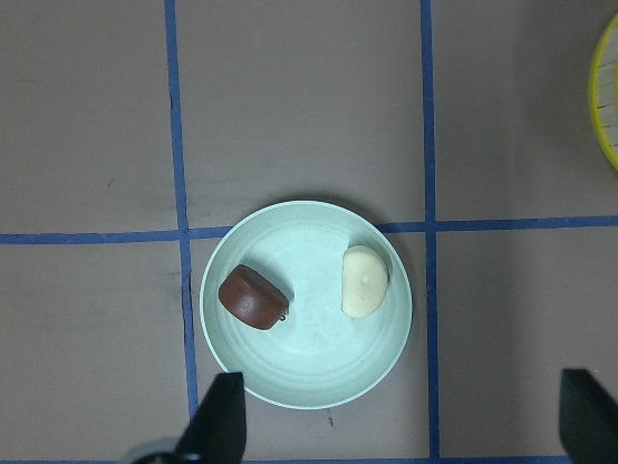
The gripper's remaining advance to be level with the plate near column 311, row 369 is thirty-four centimetres.
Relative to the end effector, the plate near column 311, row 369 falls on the left.
